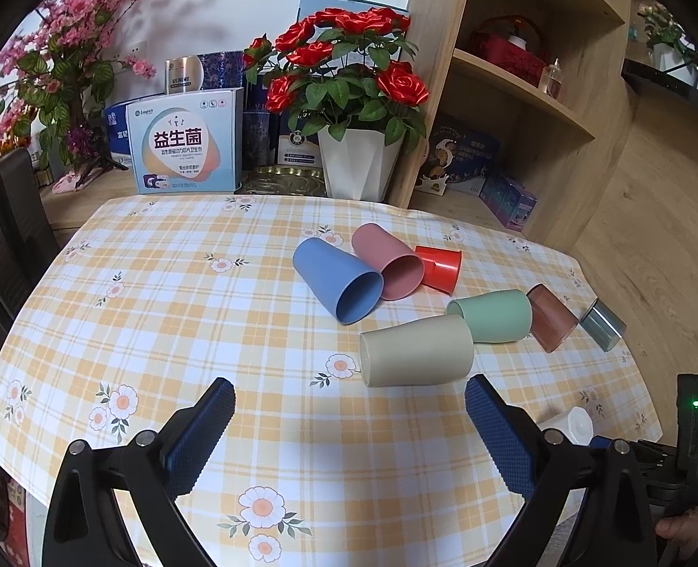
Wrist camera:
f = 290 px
From the camera, how far is the pink cup seen at (388,262), in cm?
33.6 centimeters
From the camera, how far is the white cup seen at (570,424), in cm?
20.0 centimeters
From the camera, how far is the blue cup seen at (337,285), in cm?
29.8 centimeters
From the camera, how far is the red cup seen at (439,269), in cm?
38.1 centimeters
From the camera, how far is the spot at (133,277), in cm?
32.7 centimeters
From the camera, how far is the spot at (201,129), in cm?
48.0 centimeters
Which sits in front relative to the camera, the spot at (142,408) or the spot at (148,360)?
The spot at (142,408)
